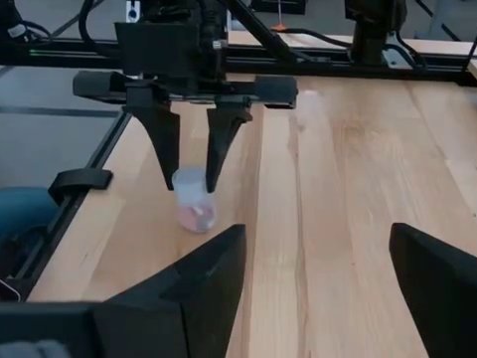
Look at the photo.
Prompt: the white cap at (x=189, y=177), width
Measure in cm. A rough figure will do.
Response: 3 centimeters

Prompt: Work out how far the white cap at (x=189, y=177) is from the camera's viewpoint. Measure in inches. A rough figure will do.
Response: 11 inches

